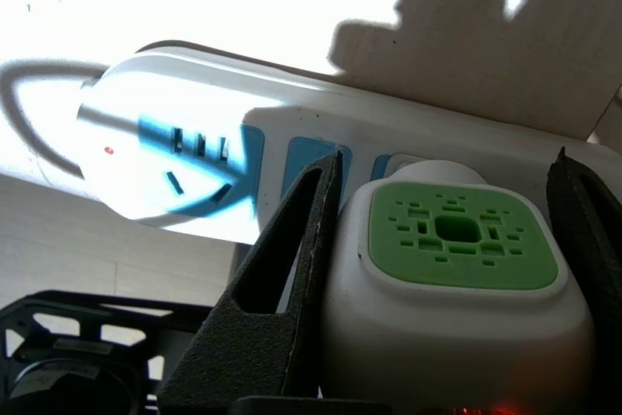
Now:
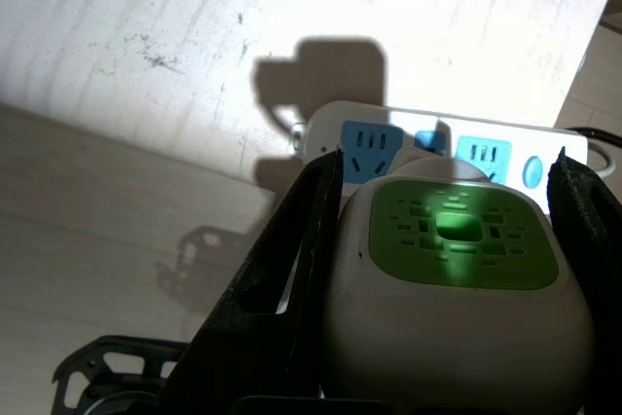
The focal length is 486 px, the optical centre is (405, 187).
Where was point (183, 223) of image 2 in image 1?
hidden
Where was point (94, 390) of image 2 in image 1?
[23, 353]
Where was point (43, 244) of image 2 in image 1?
hidden
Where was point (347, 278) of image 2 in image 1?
on the gripper
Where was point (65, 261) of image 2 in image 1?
hidden
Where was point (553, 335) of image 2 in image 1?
on the gripper
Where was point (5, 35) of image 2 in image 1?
out of view
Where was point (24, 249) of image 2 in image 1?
hidden
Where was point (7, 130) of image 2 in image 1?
out of view
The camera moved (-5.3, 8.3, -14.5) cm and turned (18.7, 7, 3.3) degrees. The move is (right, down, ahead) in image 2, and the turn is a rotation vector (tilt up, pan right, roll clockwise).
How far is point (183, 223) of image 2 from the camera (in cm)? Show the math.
Match in image 1: hidden, so can't triangulate
Depth by eye: about 104.6 cm
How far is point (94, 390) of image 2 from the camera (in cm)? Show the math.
Match in image 1: (23, 353)
Lens distortion: small
Without the rotation = (23, 353) rotated by (-18.7, -7, -3.3) degrees = (-169, 636)
Shift in x = -169 - 94 = -263 px
Pixels from centre = -169 - 405 = -574 px
Depth = (focal length * move right - pixels from centre * move ahead) / shift = (486 * (-5.3) - (-574) * (-14.5)) / (-263) = (-2575.8 - 8323) / (-263) = -10898.8 / (-263) = 41.4 cm
